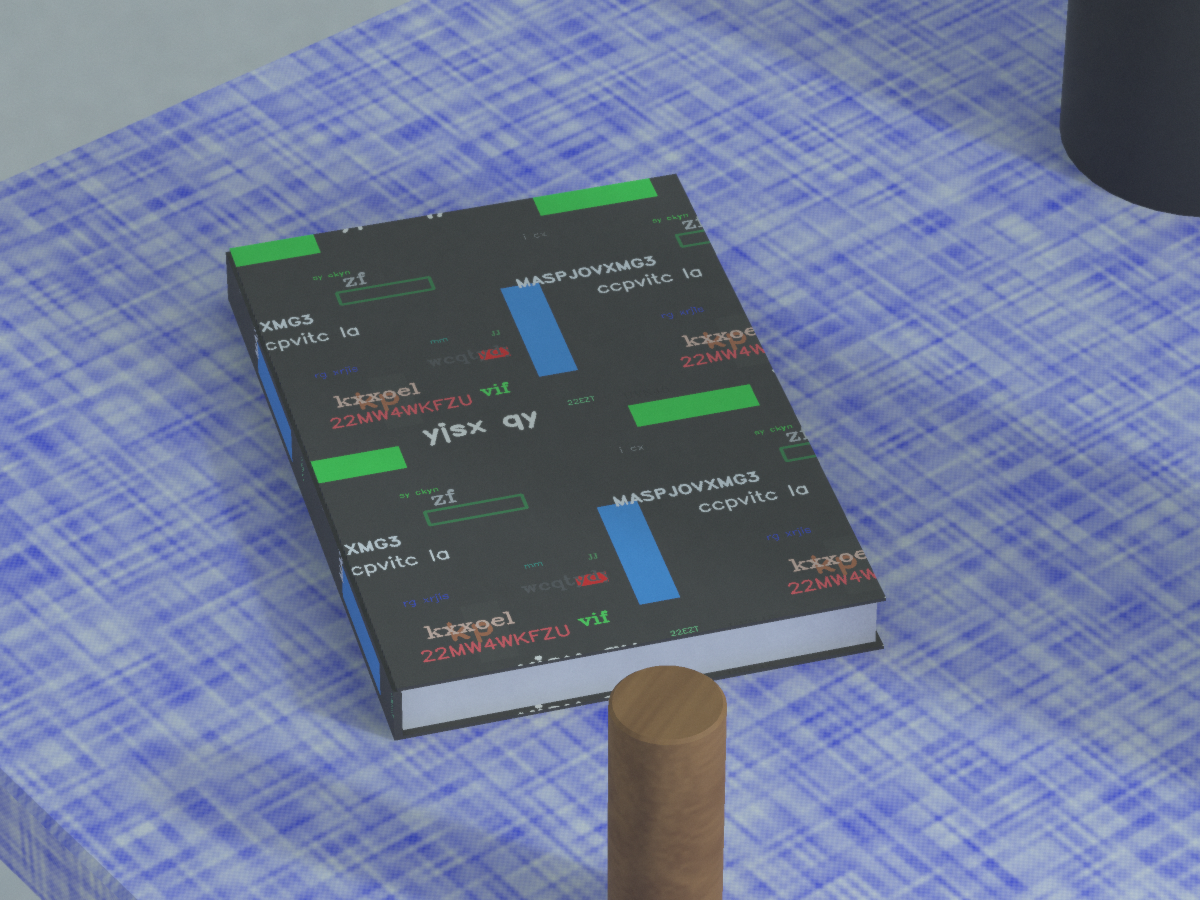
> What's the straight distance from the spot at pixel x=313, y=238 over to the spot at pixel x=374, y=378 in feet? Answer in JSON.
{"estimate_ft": 0.2}
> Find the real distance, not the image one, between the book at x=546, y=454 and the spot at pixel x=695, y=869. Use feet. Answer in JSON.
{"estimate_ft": 0.5}
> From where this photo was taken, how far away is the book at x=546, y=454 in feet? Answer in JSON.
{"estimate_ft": 4.3}
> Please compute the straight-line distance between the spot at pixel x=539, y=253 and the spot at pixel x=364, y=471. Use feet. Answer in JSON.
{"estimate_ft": 0.3}
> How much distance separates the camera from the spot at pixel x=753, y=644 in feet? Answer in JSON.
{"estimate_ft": 4.1}
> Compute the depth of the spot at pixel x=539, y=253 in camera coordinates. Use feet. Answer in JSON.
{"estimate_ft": 4.5}
